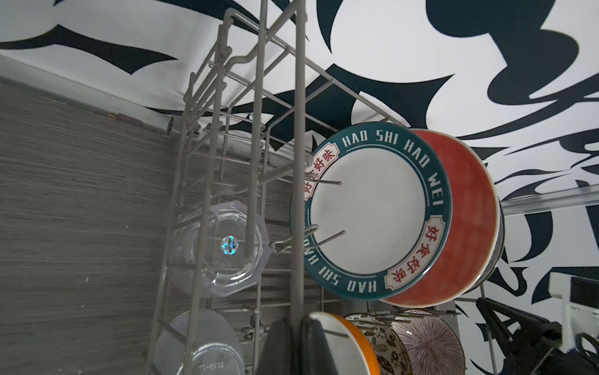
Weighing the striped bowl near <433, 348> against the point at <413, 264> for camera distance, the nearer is the point at <413, 264>.
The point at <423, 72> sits 0.29 m from the camera.
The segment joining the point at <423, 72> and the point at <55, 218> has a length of 0.39 m.
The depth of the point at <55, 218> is 0.23 m.
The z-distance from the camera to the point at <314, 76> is 0.28 m.
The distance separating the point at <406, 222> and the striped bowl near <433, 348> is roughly 0.25 m.
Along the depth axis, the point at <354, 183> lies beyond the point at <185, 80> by 0.05 m.
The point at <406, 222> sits 0.29 m from the camera.
